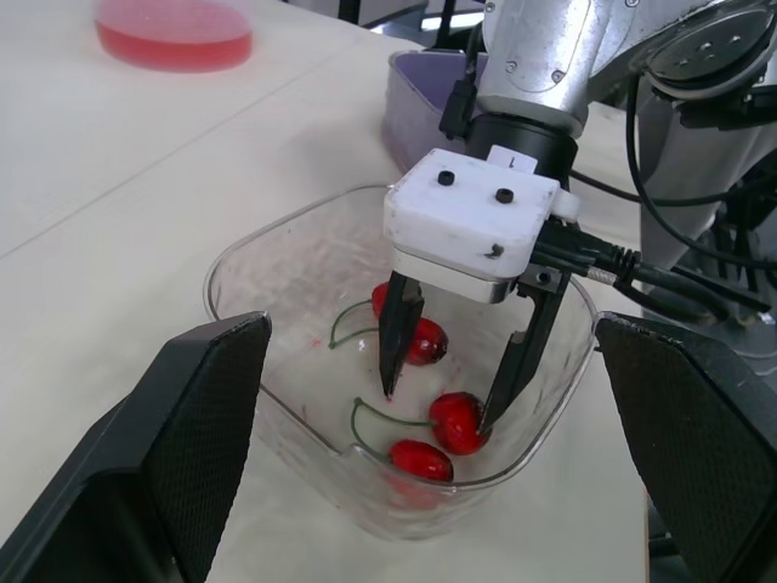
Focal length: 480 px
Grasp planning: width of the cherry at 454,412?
The real-world width of the cherry at 454,412 is close to 2.4 cm.

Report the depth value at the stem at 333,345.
Relative to the camera, the stem at 333,345 sits at a depth of 27.5 cm.

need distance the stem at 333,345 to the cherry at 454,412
In the real scene, the stem at 333,345 and the cherry at 454,412 are separated by 8.1 cm, point to point.

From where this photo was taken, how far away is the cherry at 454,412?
As far as I can tell, the cherry at 454,412 is 23.5 cm from the camera.

